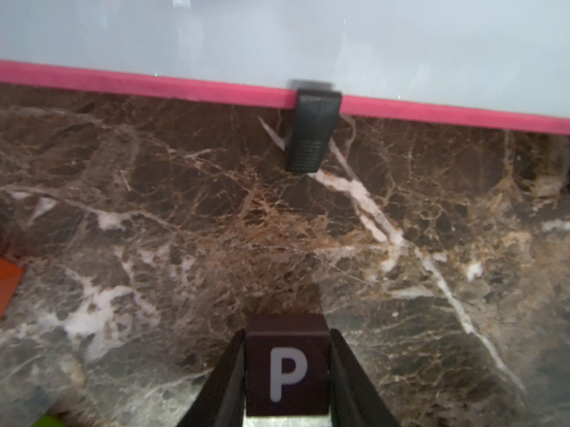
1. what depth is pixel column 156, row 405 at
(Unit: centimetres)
The depth is 9.7 cm.
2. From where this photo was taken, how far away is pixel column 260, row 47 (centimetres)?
6.2 cm or so.
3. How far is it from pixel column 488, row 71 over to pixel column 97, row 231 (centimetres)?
Estimated: 14.1 cm.
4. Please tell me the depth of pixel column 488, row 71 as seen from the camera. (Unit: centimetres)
Approximately 7.0 cm.
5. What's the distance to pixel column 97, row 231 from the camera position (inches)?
I'd say 3.6 in.
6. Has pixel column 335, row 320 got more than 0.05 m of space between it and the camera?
yep
